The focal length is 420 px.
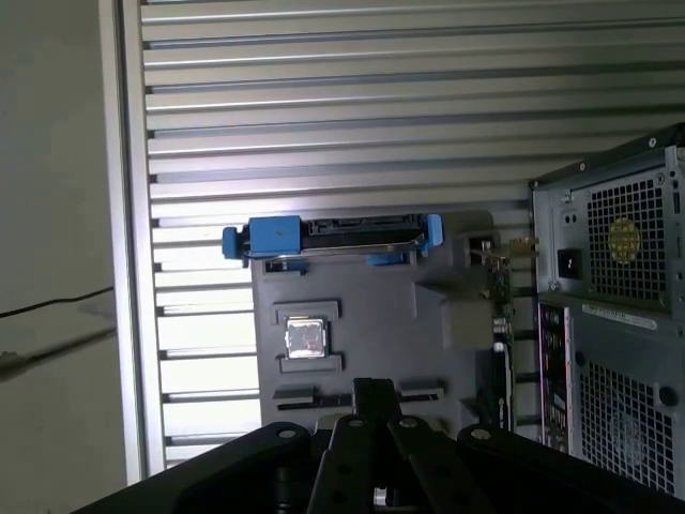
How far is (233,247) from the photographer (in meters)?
0.21

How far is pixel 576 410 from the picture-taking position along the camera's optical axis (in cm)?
32.0

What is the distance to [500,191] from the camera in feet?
1.24

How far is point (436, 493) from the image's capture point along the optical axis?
8.0 cm

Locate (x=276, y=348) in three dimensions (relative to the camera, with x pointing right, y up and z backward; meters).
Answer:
(-0.058, -0.076, -0.370)

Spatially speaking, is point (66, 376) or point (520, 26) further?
point (66, 376)

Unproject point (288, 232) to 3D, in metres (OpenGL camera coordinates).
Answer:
(-0.028, 0.015, -0.220)

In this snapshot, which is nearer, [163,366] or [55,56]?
[163,366]

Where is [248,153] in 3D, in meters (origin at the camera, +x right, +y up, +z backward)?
(-0.084, 0.096, -0.377)

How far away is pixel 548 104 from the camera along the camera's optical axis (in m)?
0.38

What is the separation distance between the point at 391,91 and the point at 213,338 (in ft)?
0.89

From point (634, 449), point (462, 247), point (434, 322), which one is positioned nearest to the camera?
point (634, 449)

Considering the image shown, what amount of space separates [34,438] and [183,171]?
1214mm

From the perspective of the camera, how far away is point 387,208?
0.38 metres

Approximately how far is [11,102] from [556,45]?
1.37 m

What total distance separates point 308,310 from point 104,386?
3.462ft

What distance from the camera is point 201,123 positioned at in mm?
377

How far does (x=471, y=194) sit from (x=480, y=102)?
3.26 inches

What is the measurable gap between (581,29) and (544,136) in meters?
0.10

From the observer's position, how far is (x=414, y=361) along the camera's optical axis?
373 millimetres

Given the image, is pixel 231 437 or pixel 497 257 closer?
pixel 497 257

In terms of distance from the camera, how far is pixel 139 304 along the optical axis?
38.0 centimetres

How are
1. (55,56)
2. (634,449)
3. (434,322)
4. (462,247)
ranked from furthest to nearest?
(55,56)
(434,322)
(462,247)
(634,449)
